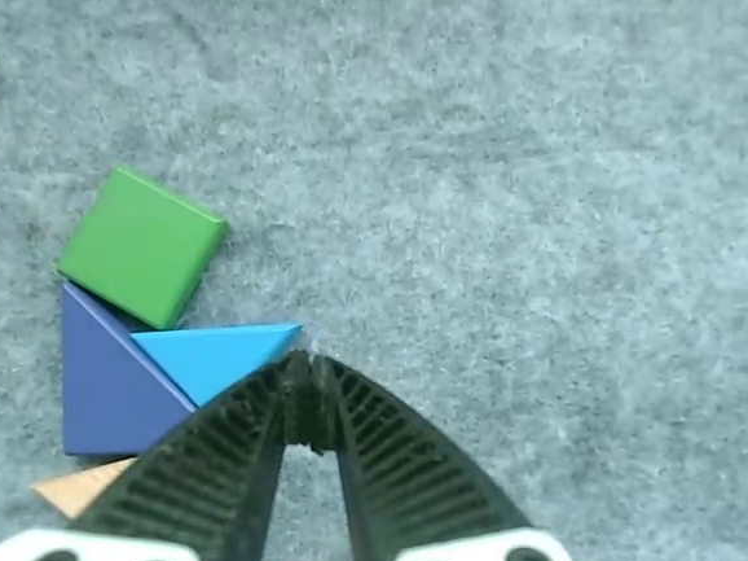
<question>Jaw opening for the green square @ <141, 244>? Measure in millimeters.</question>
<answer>37 mm.</answer>
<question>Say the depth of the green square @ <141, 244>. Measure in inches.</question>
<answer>6.3 in.</answer>
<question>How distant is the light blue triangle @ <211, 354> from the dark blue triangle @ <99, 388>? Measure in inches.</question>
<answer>1.3 in.</answer>
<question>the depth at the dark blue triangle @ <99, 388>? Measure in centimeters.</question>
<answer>15.7 cm.</answer>
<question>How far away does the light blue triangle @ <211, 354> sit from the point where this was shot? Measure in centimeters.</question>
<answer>15.5 cm.</answer>
